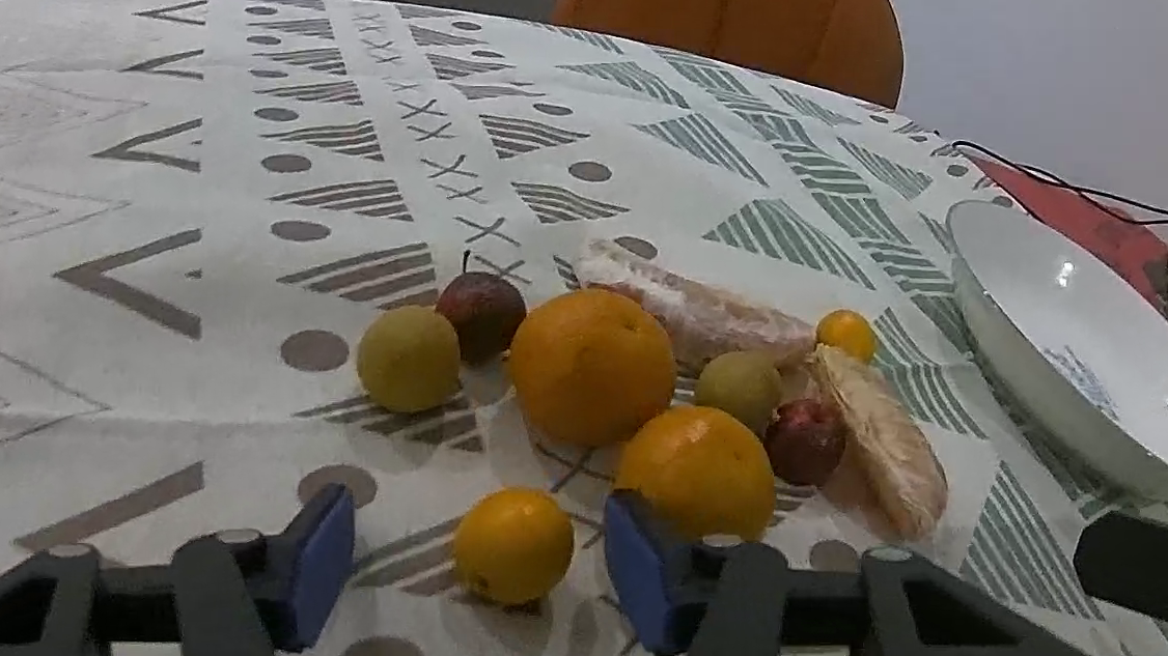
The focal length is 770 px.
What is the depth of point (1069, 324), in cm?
32.0
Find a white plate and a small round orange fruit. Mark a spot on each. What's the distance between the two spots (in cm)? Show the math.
White plate: at (1059, 325), depth ~ 31.9 cm
Small round orange fruit: at (592, 363), depth ~ 17.5 cm
Gap across the image ~ 27.4 cm
Depth gap = 31.9 - 17.5 = 14.4 cm
Distance = sqrt(gap across the image**2 + depth gap**2) = sqrt(27.4**2 + 14.4**2) = 31.0 cm
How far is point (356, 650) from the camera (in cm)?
13.6
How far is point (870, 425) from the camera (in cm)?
19.2
